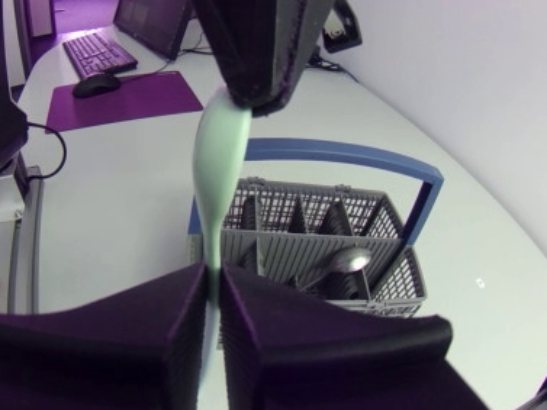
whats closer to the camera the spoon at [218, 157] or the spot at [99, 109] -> The spoon at [218, 157].
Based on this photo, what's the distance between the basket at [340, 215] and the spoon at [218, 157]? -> About 0.304 metres.
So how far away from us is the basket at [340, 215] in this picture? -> About 0.368 metres.
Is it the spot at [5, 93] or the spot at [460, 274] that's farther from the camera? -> The spot at [460, 274].
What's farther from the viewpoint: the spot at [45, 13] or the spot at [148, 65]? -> The spot at [45, 13].
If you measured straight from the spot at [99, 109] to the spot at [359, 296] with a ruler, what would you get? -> About 0.647 metres.
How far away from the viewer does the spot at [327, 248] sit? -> About 0.320 metres.
